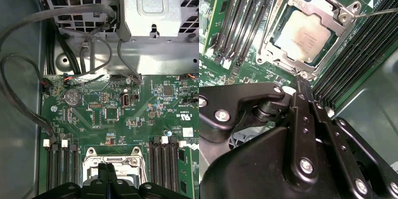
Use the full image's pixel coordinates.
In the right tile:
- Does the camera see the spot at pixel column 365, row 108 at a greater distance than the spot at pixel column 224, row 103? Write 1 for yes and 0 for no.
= 1
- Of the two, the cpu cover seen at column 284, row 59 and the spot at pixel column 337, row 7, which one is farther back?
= cpu cover seen at column 284, row 59
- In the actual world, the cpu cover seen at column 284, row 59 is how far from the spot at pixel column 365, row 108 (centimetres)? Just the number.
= 10.3
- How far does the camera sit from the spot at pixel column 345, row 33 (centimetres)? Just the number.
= 16.7
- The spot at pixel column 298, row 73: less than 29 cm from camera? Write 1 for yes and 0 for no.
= 1
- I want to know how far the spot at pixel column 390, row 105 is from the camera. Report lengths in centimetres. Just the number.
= 15.8
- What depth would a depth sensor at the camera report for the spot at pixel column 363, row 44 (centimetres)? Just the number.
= 17.2
